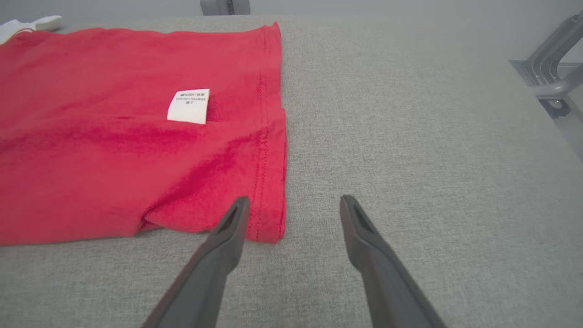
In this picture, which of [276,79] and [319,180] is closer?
[319,180]

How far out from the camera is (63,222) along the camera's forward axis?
129mm

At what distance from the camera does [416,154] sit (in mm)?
176

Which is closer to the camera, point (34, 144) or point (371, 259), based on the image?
point (371, 259)

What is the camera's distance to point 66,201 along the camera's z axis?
13.2cm

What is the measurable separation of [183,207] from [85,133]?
91 millimetres

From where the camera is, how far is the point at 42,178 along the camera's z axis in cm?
13.9

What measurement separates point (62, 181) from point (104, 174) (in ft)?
0.086

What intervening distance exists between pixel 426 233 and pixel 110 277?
0.194m

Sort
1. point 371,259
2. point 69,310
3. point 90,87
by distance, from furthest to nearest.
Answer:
1. point 90,87
2. point 69,310
3. point 371,259

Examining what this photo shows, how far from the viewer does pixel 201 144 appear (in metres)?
0.156

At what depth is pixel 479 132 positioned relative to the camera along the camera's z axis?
0.190 metres

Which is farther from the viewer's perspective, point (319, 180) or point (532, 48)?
point (532, 48)

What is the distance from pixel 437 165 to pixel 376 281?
141mm

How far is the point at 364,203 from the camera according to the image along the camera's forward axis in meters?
0.155

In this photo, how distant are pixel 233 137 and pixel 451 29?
30.6cm

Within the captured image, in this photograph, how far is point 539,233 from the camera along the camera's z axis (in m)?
0.155

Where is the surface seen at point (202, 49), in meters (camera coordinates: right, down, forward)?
(-0.085, -0.112, 0.220)

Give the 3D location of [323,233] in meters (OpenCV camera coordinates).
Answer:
(0.021, 0.044, 0.144)

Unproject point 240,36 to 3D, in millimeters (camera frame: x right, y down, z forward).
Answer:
(-51, -132, 234)

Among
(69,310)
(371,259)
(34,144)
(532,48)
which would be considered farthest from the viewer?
(532,48)

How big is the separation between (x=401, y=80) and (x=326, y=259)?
179mm

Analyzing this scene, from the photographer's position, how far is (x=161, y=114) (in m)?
0.172
